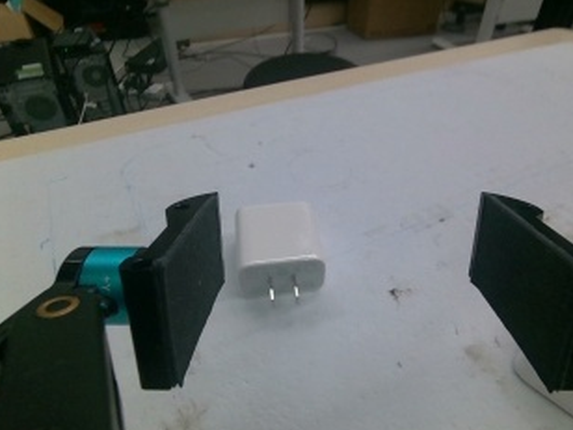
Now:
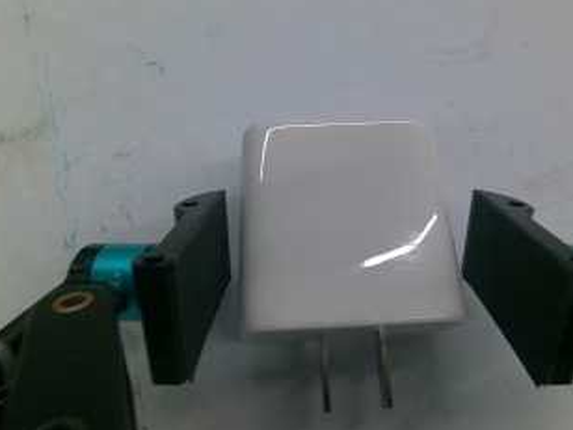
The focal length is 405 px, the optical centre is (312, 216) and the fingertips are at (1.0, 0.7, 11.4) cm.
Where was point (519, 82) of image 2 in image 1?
[362, 195]
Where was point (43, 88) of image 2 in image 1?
[138, 213]
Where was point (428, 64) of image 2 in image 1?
[320, 191]
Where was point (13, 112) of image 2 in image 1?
[124, 223]
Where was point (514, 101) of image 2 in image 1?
[359, 203]
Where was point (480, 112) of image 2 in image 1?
[344, 208]
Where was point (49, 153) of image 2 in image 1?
[143, 237]
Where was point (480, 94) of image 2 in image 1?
[344, 201]
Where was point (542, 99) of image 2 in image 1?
[372, 201]
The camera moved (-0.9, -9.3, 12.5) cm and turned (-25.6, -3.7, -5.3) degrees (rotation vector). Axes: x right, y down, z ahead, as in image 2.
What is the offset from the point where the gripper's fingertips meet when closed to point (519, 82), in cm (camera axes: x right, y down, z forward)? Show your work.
In image 1: (362, 195)
Lens distortion: small
Without the rotation = (362, 195) rotated by (25.6, 3.7, 5.3) degrees = (409, 1)
Shift in x = 409 - 519 = -110 px
Pixels from centre = 409 - 312 = 97 px
Depth = (focal length · move right - pixels from centre · move ahead) / shift = (405 · (-0.9) - 97 · 12.5) / (-110) = (-364.5 - 1212.5) / (-110) = -1577 / (-110) = 14.3 cm
Right of the camera = (x - centre x) · depth / focal length = (519 - 312) · 14.3 / 405 = 7.3 cm
Down from the camera = (y - centre y) · depth / focal length = (82 - 216) · 14.3 / 405 = -4.7 cm
From the fingertips = (right, down, depth) - fingertips = (7.3, -4.7, 14.3) - (1.0, 0.7, 11.4) = (6.3, -5.4, 2.9) cm
Between the fingers? no
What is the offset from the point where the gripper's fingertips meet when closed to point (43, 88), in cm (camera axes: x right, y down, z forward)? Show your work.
In image 1: (138, 213)
Lens distortion: small
Without the rotation = (138, 213) rotated by (25.6, 3.7, 5.3) degrees = (160, 4)
Shift in x = 160 - 43 = 117 px
Pixels from centre = 160 - 312 = -152 px
Depth = (focal length · move right - pixels from centre · move ahead) / shift = (405 · (-0.9) - (-152) · 12.5) / 117 = (-364.5 - (-1900)) / 117 = 1535.5 / 117 = 13.1 cm
Right of the camera = (x - centre x) · depth / focal length = (43 - 312) · 13.1 / 405 = -8.7 cm
Down from the camera = (y - centre y) · depth / focal length = (88 - 216) · 13.1 / 405 = -4.1 cm
From the fingertips = (right, down, depth) - fingertips = (-8.7, -4.1, 13.1) - (1.0, 0.7, 11.4) = (-9.7, -4.8, 1.7) cm
Between the fingers? no
